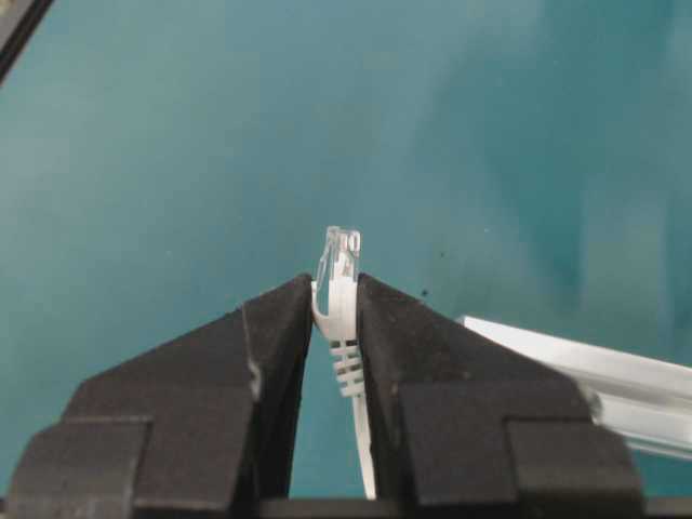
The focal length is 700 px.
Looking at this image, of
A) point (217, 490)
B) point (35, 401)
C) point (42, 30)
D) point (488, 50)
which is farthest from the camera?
point (488, 50)

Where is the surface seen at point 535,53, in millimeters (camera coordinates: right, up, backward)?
(90, 101, -327)

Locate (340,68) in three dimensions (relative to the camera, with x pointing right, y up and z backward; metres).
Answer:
(-0.001, 0.085, -0.298)

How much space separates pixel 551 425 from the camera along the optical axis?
7.9cm

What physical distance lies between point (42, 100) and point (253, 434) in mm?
215

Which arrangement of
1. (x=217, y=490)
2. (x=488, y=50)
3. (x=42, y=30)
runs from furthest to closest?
(x=488, y=50) → (x=42, y=30) → (x=217, y=490)

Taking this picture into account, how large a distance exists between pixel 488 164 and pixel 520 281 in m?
0.053

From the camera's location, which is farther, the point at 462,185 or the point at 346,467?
the point at 462,185

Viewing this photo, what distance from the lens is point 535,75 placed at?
32.3 centimetres

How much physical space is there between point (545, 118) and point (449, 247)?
3.27 inches

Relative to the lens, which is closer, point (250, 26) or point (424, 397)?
point (424, 397)

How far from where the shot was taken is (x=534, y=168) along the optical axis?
307 mm

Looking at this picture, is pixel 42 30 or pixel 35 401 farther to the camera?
pixel 42 30

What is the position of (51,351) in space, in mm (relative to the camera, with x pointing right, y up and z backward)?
(-97, -28, -235)

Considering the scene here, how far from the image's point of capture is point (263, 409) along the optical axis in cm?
9.6

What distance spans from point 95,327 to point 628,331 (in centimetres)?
21.1

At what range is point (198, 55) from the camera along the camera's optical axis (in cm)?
28.3

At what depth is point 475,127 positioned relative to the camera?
0.306 metres

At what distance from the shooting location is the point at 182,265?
25.5cm

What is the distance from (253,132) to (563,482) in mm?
224

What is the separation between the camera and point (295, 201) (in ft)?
0.899

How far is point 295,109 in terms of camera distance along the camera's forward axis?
0.286m

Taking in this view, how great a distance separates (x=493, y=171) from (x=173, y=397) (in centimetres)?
24.0
